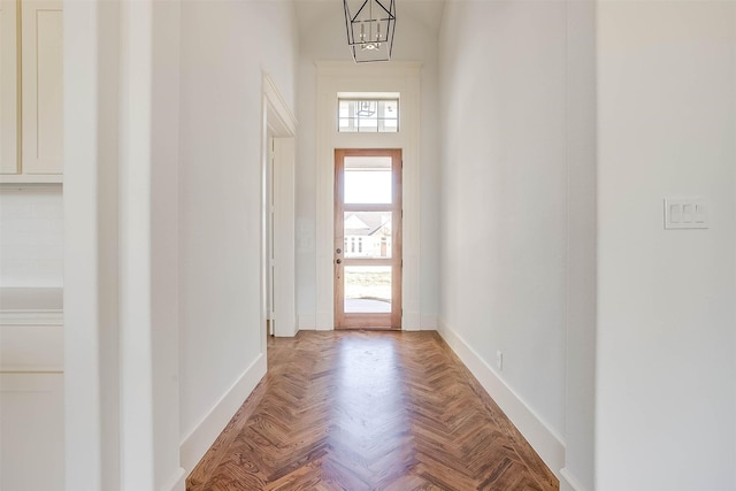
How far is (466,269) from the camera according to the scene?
10.2 ft

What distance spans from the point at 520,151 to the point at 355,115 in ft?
9.59

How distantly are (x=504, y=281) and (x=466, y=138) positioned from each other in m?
1.51

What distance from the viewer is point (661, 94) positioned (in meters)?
1.25

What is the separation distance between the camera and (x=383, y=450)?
1.80m

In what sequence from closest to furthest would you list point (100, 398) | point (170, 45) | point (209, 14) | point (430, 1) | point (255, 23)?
point (100, 398) < point (170, 45) < point (209, 14) < point (255, 23) < point (430, 1)

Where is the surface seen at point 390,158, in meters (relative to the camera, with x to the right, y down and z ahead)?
(0.30, -1.16, 4.45)

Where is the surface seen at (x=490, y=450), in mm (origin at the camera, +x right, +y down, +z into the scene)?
(657, 1098, 1802)

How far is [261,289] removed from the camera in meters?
2.78

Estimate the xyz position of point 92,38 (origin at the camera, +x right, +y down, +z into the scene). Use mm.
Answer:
(-933, -701, 1139)

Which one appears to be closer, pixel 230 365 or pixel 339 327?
pixel 230 365

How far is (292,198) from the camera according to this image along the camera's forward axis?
409cm

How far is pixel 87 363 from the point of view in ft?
3.72

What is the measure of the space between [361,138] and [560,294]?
11.1ft

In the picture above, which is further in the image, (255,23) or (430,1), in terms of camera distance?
(430,1)

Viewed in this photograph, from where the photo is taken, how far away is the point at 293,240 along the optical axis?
4.09 meters

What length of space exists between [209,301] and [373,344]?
2246 mm

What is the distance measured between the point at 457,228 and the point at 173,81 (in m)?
2.73

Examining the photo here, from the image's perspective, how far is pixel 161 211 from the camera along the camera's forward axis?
4.27 feet

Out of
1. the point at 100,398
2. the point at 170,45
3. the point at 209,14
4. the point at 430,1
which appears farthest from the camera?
the point at 430,1

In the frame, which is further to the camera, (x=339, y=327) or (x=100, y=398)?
(x=339, y=327)

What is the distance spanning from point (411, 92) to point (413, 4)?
3.28 ft

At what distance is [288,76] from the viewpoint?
148 inches
